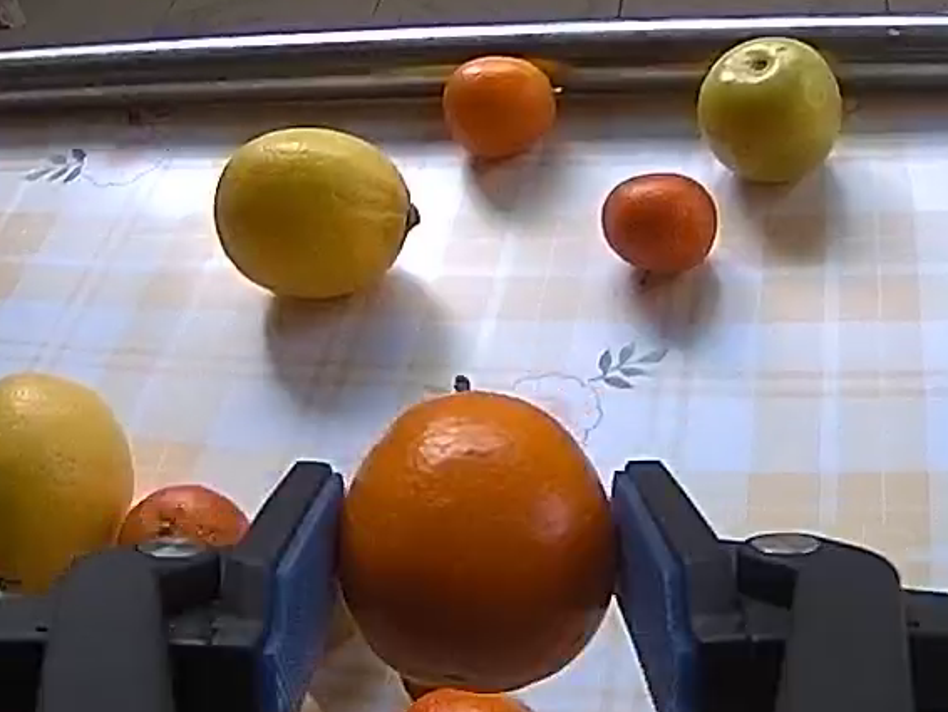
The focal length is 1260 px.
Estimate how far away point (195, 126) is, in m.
0.501
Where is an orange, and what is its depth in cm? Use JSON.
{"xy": [481, 540], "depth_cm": 12.2}
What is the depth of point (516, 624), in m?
0.121
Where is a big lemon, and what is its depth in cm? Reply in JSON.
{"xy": [314, 206], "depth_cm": 37.9}
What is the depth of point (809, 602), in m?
0.087
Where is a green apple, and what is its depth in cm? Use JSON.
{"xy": [771, 101], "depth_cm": 38.8}
